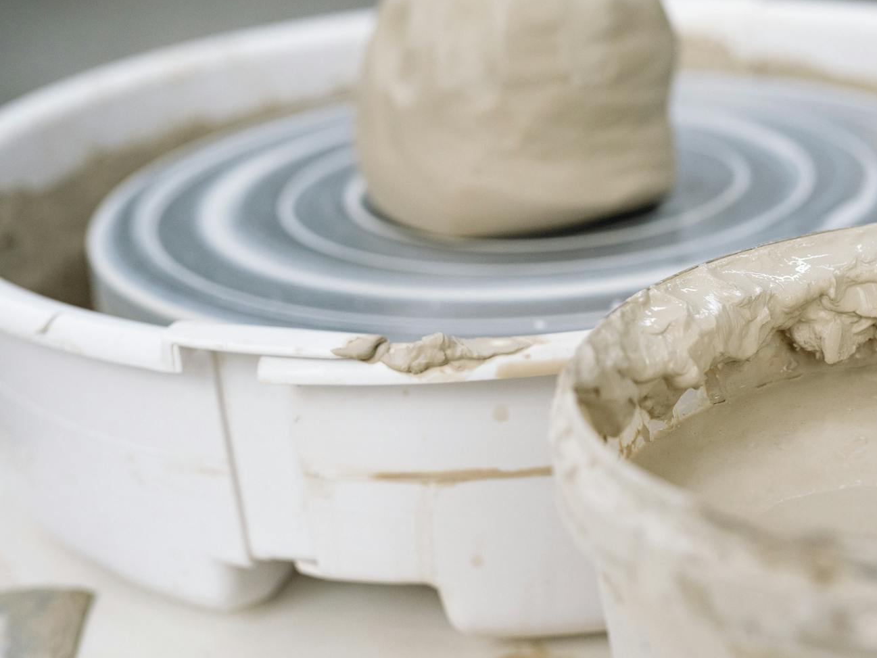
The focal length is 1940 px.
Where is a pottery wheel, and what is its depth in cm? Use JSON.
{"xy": [420, 286], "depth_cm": 61.7}
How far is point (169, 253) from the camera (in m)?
0.65
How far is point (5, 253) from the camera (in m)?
0.68
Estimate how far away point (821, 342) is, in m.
0.49
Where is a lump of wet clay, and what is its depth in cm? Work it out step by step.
Pixel: (517, 86)
Endpoints: (361, 172), (660, 5)
Size in pixels = √((660 − 361)² + (172 − 5)²) = 342 px
Physical size ≈ 11.1 cm
Distance from the camera = focal length × physical size ÷ size in pixels = 1940 × 11.1 ÷ 342 = 63.0 cm
